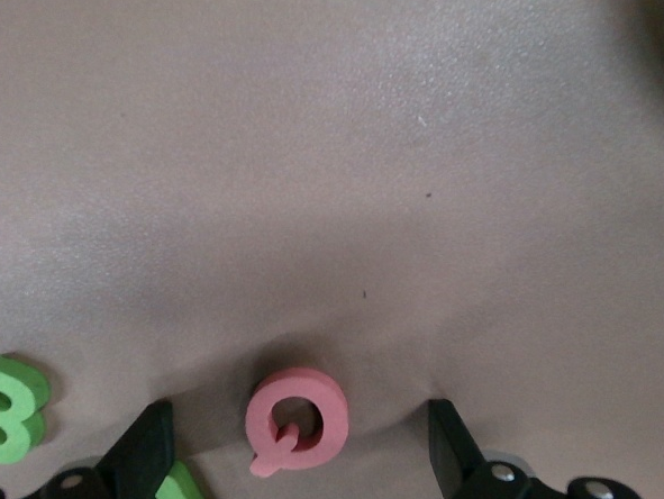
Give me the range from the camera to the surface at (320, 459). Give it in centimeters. 13.8 centimeters
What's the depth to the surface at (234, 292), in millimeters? 136 millimeters
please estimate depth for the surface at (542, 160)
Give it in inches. 5.1 inches
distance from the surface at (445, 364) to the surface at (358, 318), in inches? 1.3 inches
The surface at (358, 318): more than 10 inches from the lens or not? no
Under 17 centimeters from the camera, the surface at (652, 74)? yes
